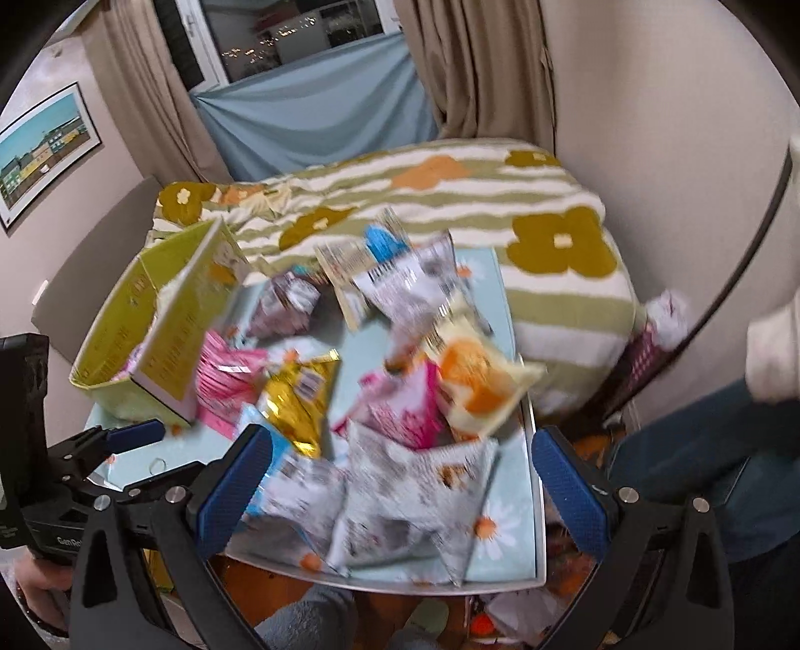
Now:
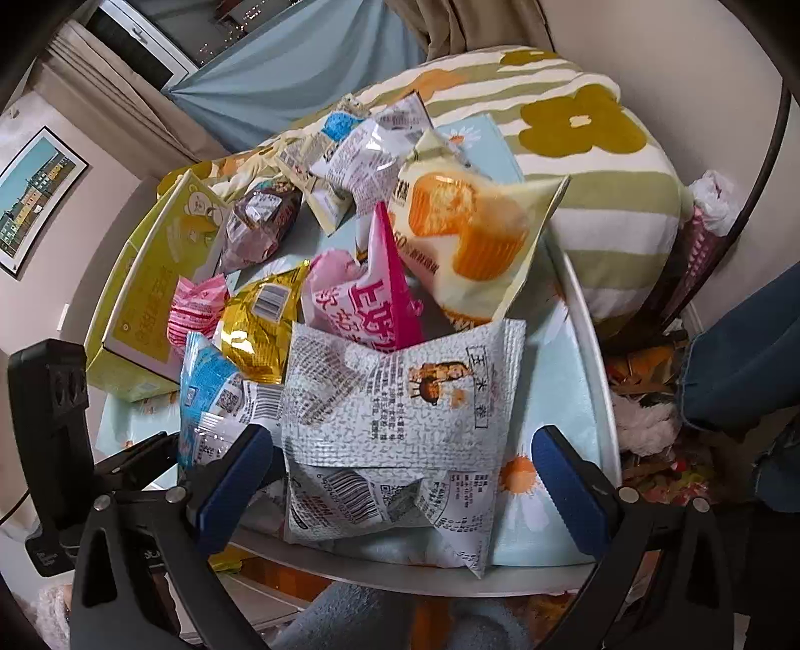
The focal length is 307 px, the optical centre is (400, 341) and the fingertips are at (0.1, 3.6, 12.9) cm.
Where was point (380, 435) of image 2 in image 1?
[424, 502]
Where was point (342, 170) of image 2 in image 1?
[387, 299]
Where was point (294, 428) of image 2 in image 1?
[369, 495]
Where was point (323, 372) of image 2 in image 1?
[383, 462]
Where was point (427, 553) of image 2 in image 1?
[424, 574]
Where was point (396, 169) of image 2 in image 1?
[432, 318]
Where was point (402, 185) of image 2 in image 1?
[437, 338]
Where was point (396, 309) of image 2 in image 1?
[426, 427]
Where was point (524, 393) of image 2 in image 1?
[490, 481]
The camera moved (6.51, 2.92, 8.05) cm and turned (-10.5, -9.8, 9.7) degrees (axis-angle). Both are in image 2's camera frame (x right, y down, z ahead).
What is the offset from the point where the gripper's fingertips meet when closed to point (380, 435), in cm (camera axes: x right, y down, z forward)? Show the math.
Same point in image 1: (424, 502)
Lens distortion: significant, but it mostly cancels in the depth
Without the rotation = (424, 502) rotated by (10.5, 9.8, -9.7) degrees = (496, 430)
Parallax in x = 496 − 380 = 116 px
Pixels from centre = 496 − 400 = 96 px
Depth = (focal length × move right − pixels from centre × move ahead) ÷ parallax = (307 × 6.51 − 96 × 8.05) ÷ 116 = (1998.57 − 772.8) ÷ 116 = 1225.77 ÷ 116 = 10.6 cm
Right of the camera ≈ -0.7 cm
Down from the camera ≈ 3.4 cm
From the fingertips = (right, down, depth) − fingertips = (-0.7, 3.4, 10.6) − (0.1, 3.6, 12.9) = (-0.8, -0.2, -2.3) cm
If I closed now, would that point be between the fingertips? yes
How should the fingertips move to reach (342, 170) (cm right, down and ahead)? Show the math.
Same point in image 1: (387, 299)
Lens distortion: too large to triangulate
Depth ≈ 19.0 cm
Right of the camera ≈ -4.1 cm
Down from the camera ≈ -12.1 cm
From the fingertips = (right, down, depth) − fingertips = (-4.1, -12.1, 19.0) − (0.1, 3.6, 12.9) = (-4.2, -15.7, 6.1) cm
If I closed now, would that point be between the fingertips? no
